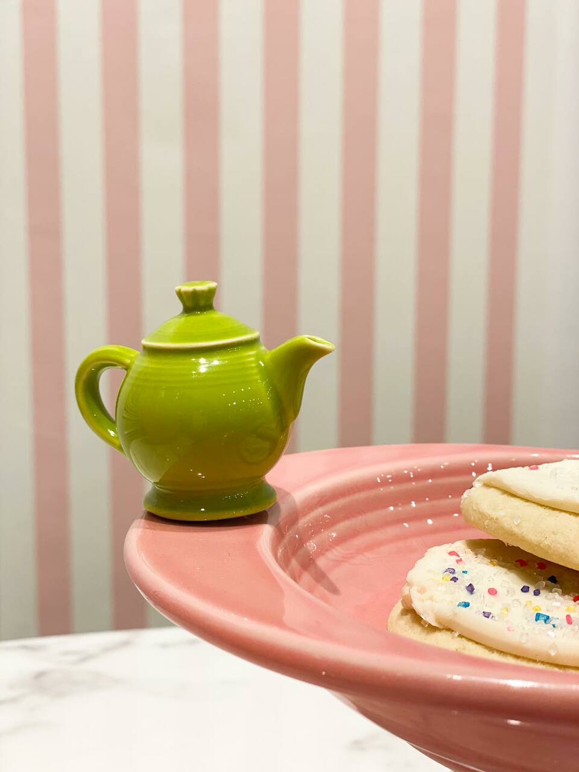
Going straight from the teapot lid at column 198, row 322 to the frosted cookie at column 451, row 639 covers 104 mm.
From where the picture was taken, the teapot lid is about 333 mm away.
From the look of it, the teapot handle is 353 mm from the camera.
The estimated depth of the teapot base from the camera is 326 mm.
In this image, the depth of the frosted cookie at column 451, row 639 is roughly 294 mm.
From the camera's viewpoint, the closer of the spot at column 489, row 579 and the spot at column 382, row 520 is the spot at column 489, row 579.
The range from the camera to the green teapot is 318 mm.
